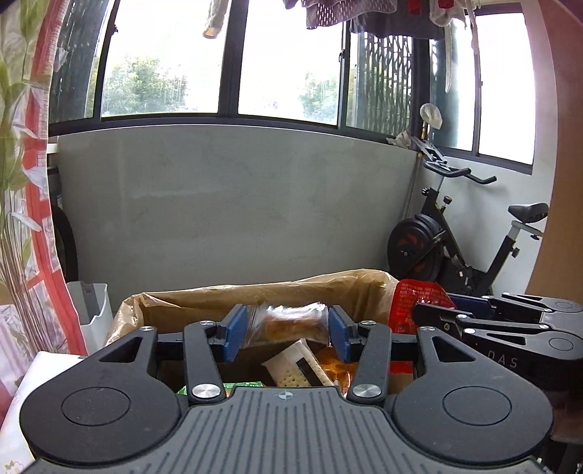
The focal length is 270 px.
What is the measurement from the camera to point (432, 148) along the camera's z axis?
144.3cm

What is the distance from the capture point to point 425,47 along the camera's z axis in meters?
1.61

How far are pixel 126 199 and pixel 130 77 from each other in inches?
26.75

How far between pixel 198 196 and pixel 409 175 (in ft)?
4.79

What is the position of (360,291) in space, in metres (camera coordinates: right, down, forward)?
(0.093, 0.055, 0.327)

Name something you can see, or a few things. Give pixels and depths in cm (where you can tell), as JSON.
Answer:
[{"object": "cardboard box", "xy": [233, 297]}, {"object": "exercise bike", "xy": [450, 240], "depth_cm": 135.4}, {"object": "clear-wrapped snack", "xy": [292, 325]}]

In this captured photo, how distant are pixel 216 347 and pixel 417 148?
67.09 inches

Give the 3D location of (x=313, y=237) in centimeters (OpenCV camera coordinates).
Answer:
(16.6, -5.6, 169.2)

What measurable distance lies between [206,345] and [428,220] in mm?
1666

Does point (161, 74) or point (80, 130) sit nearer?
point (80, 130)

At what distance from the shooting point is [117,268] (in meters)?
1.25

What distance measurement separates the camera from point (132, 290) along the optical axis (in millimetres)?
1327

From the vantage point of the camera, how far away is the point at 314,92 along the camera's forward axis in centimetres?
150.7

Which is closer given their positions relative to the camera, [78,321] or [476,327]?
[476,327]

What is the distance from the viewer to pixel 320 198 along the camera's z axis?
5.287ft

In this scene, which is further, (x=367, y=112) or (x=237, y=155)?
(x=367, y=112)

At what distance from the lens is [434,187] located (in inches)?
57.26

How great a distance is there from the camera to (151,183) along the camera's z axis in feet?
3.93
